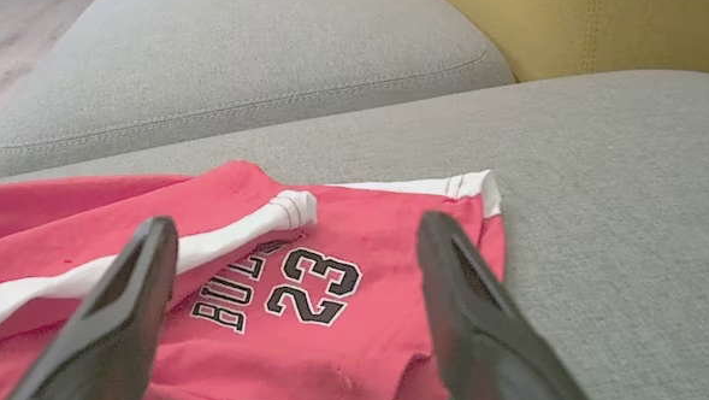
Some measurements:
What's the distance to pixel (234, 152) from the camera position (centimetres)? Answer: 38 cm
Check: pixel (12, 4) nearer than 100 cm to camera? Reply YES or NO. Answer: NO
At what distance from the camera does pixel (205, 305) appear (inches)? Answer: 9 in
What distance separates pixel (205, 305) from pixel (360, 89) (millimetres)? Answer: 366 mm
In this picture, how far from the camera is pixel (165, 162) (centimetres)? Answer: 38 cm
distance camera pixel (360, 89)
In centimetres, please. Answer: 56 cm
